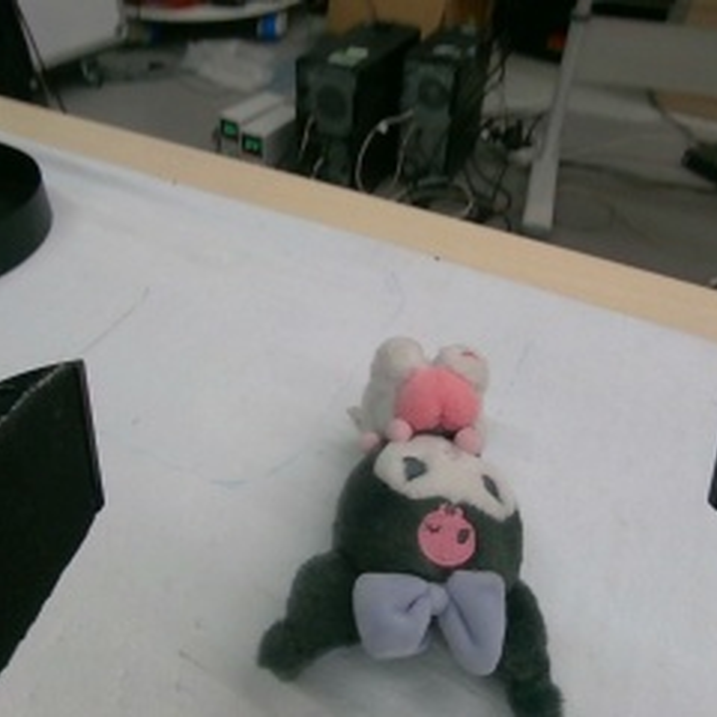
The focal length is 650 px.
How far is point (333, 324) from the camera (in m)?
0.348
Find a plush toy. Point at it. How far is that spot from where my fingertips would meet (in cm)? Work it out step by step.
Where the fingertips would meet: at (386, 395), depth ≈ 11.2 cm
Plush toy: at (425, 395), depth ≈ 23.3 cm
Forward = object depth - fingertip depth = 23.3 - 11.2 = 12.1 cm
Right of the fingertips ≈ 2.4 cm
Down from the fingertips ≈ 0.7 cm
Straight-line distance = √(forward² + right² + down²) = √(12.1² + 2.4² + 0.7²) = 12.4 cm
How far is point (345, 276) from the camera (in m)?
0.381
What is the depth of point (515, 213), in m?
1.668
